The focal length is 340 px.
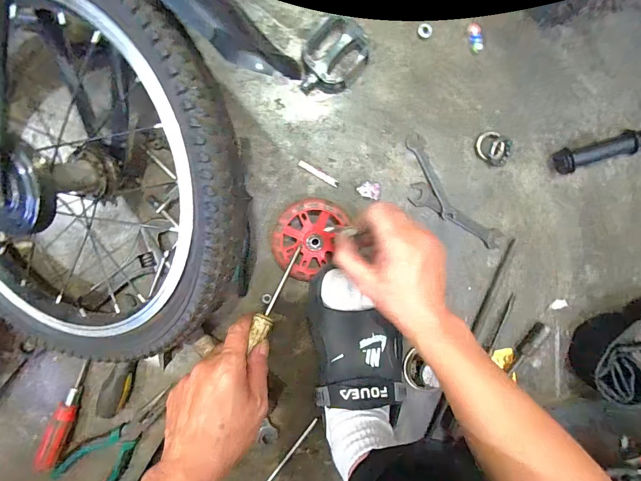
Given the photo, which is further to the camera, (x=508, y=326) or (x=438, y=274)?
(x=508, y=326)

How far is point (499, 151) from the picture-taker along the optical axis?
44.1cm

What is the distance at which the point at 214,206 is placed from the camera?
9.98 inches

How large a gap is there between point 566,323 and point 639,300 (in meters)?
0.105

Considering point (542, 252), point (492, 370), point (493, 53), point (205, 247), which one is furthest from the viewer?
point (542, 252)

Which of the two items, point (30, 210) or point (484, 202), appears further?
point (484, 202)

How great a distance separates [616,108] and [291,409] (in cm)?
59.6

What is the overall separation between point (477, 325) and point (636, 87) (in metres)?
0.372

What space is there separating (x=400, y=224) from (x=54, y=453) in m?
0.511

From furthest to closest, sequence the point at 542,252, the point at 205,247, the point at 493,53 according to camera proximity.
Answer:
the point at 542,252, the point at 493,53, the point at 205,247

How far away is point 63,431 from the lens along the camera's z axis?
436 millimetres

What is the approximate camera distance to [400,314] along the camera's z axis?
12.68 inches

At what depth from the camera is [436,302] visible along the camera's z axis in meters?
0.330

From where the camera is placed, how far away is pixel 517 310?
485 mm

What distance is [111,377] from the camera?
1.390 feet

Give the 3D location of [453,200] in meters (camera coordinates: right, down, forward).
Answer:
(0.175, -0.052, 0.451)

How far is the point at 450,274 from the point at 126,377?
44.6cm

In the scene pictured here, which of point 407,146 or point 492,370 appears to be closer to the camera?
point 492,370

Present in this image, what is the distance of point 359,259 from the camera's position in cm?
34.3

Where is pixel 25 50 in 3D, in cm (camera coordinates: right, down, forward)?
(-33.2, -21.4, 38.6)

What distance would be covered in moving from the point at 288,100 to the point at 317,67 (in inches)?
1.99

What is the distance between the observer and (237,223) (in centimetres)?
27.1

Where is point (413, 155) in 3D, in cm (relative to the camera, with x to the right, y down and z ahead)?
(11.9, -11.0, 44.1)
